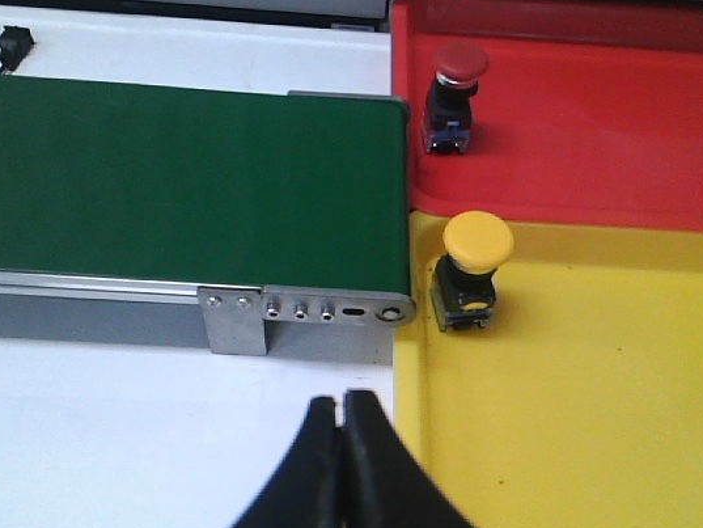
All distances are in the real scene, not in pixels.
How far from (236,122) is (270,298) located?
127mm

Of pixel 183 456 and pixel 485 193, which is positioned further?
pixel 485 193

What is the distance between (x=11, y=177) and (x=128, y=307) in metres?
0.099

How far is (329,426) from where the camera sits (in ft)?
0.322

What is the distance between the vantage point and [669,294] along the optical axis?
1.388 feet

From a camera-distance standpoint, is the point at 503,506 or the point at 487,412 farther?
the point at 487,412

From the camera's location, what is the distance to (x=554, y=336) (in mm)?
400

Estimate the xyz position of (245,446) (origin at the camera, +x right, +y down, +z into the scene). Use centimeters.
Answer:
(-5.8, 10.0, 35.2)

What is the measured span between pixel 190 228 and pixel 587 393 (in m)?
0.245

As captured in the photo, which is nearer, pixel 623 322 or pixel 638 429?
pixel 638 429

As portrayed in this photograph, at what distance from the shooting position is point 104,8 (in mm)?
574

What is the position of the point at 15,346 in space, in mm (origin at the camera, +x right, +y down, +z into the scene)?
(-198, 49, 378)

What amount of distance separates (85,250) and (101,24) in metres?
0.309

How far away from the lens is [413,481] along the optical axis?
0.271 feet

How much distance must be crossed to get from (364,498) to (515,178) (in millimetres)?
424

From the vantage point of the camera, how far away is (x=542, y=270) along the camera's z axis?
0.429m

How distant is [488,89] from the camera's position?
0.536 m

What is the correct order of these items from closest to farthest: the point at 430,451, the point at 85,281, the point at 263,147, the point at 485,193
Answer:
the point at 85,281 < the point at 430,451 < the point at 263,147 < the point at 485,193

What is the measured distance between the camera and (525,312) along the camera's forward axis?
0.409 metres

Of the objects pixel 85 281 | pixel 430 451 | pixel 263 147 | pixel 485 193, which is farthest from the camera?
pixel 485 193

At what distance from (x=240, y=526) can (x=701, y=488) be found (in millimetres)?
352

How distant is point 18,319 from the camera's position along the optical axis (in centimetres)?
38.9

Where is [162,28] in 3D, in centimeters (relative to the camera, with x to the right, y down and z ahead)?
(-16.4, -20.5, 56.2)
